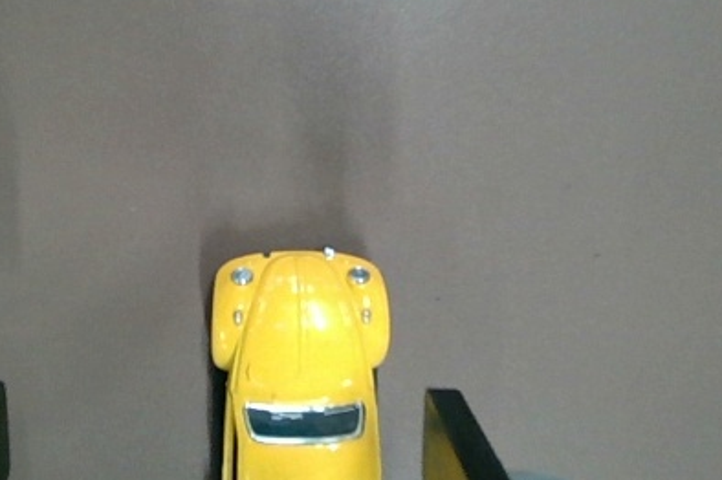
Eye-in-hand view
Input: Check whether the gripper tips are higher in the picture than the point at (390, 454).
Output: yes
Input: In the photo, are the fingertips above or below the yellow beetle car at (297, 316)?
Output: below
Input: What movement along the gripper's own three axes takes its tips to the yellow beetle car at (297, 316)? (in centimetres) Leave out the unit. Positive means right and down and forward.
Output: (+1.8, -1.7, +1.1)
